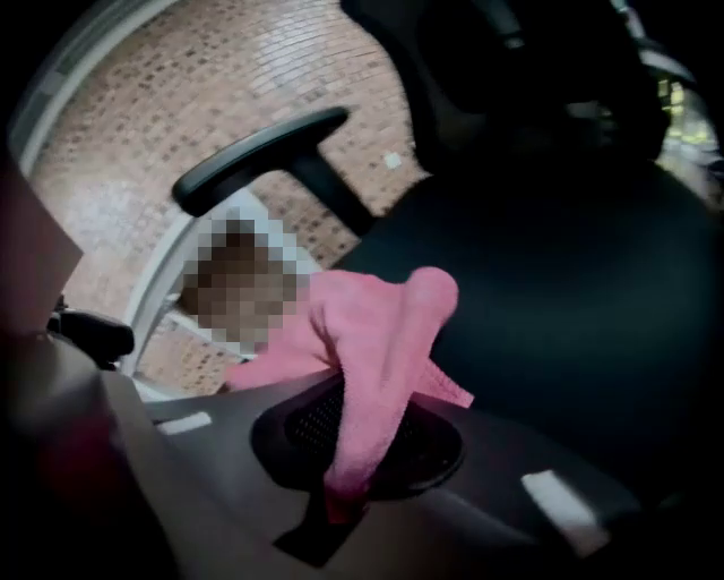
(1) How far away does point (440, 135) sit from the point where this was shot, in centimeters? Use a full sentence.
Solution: The depth of point (440, 135) is 25.7 cm.
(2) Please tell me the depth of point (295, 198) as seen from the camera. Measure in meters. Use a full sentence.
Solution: In this image, the depth of point (295, 198) is roughly 0.857 m.
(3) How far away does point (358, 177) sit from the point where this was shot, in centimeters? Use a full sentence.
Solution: Seen from the camera, point (358, 177) lies at a depth of 97.1 cm.
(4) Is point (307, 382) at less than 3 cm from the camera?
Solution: No.
